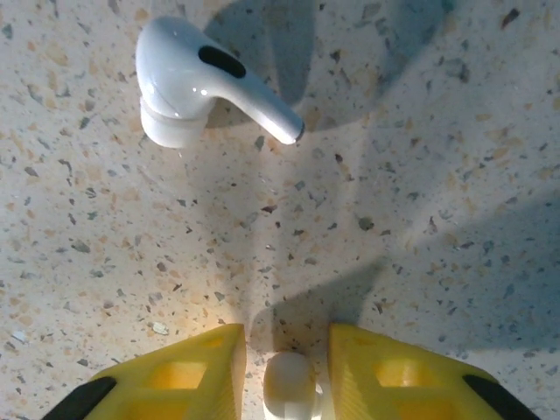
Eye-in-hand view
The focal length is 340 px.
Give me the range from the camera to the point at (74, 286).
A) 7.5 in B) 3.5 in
B
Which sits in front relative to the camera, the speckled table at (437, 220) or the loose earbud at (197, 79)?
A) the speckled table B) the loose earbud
B
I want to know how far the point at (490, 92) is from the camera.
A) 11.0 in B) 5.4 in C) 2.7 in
C
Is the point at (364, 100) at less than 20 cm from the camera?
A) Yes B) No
A
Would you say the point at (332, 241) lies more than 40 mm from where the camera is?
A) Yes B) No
A
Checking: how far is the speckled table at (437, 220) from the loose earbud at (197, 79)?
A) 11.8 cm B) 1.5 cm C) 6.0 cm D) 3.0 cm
C
